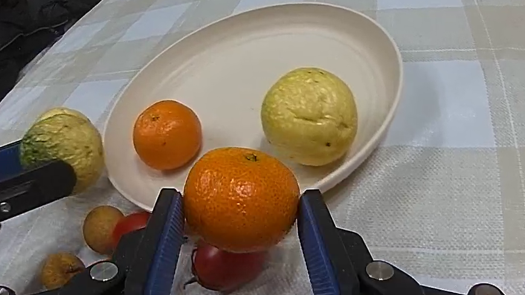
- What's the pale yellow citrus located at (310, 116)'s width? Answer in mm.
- 48 millimetres
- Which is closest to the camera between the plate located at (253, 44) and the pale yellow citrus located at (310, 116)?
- the pale yellow citrus
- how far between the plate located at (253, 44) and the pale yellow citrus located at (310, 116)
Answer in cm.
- 15.5 centimetres
